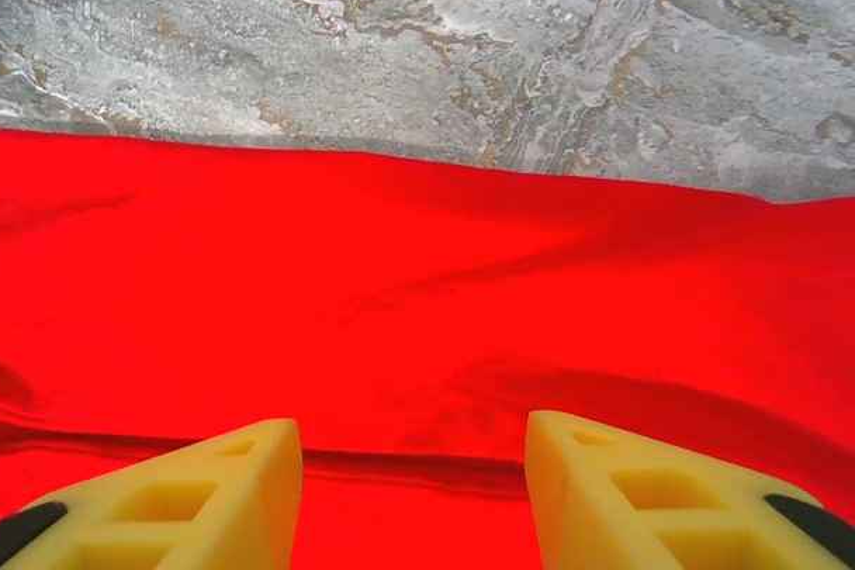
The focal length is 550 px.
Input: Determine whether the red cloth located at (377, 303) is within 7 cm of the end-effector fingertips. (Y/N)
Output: N
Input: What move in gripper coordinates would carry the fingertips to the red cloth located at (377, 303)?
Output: left by 1.0 cm / down by 2.5 cm / forward by 8.3 cm
